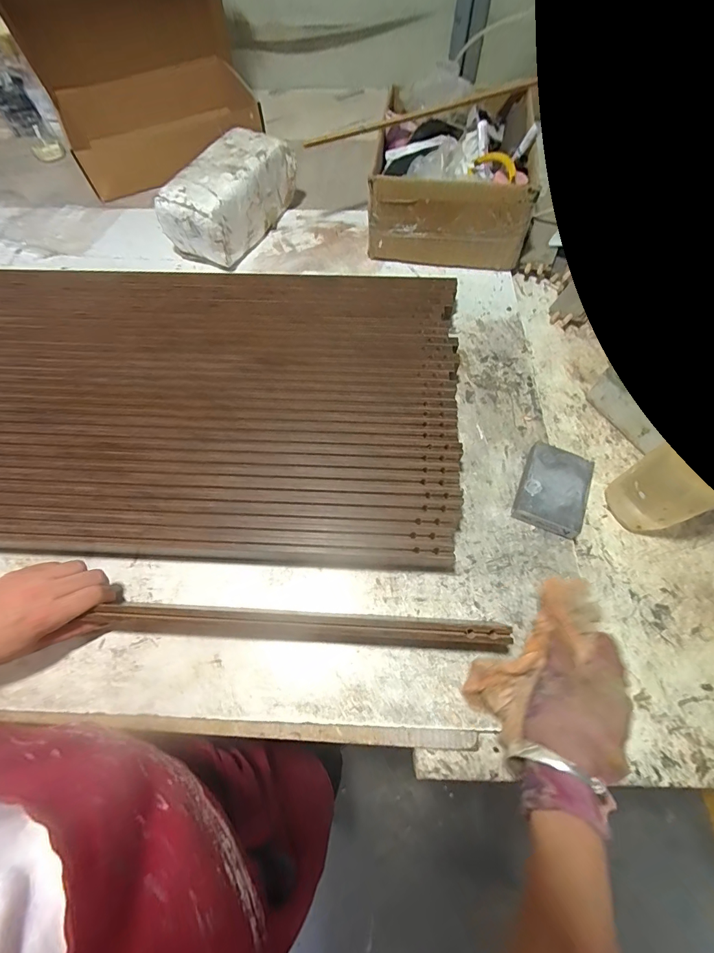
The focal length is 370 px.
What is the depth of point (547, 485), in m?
0.412
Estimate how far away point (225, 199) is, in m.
0.566
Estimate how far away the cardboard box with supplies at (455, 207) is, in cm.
62.5
